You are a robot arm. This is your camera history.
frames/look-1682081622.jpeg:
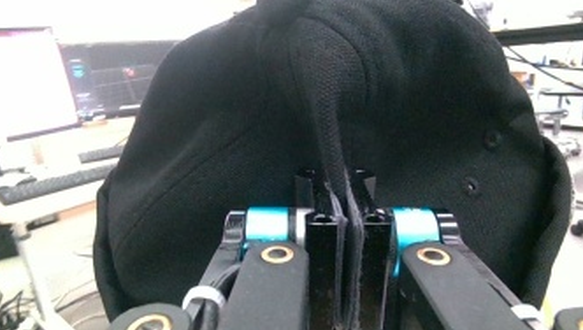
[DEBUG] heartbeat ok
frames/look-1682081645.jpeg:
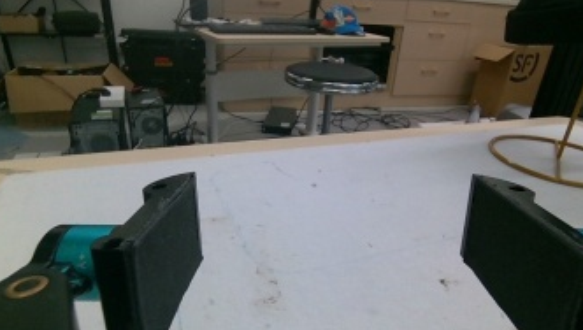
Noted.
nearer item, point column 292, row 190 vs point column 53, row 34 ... point column 292, row 190
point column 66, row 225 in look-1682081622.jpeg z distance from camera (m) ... 2.3
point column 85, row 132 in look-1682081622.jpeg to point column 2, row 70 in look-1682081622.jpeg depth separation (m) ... 0.9
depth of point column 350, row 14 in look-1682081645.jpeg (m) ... 1.7
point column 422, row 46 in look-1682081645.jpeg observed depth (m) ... 2.9
